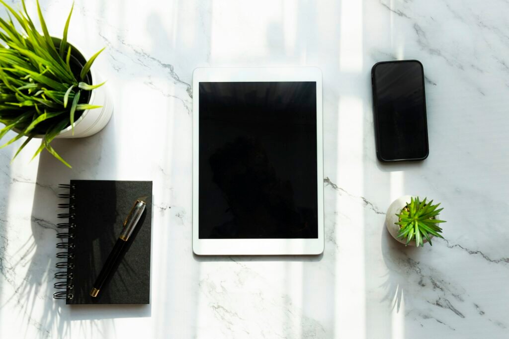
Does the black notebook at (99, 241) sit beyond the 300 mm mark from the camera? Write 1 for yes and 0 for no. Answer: 1
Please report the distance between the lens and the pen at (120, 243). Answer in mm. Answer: 680 mm
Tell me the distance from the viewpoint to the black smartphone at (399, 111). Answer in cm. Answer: 69 cm
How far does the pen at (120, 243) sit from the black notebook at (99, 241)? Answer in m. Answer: 0.03 m
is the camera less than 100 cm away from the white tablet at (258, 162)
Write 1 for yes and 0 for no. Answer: 1
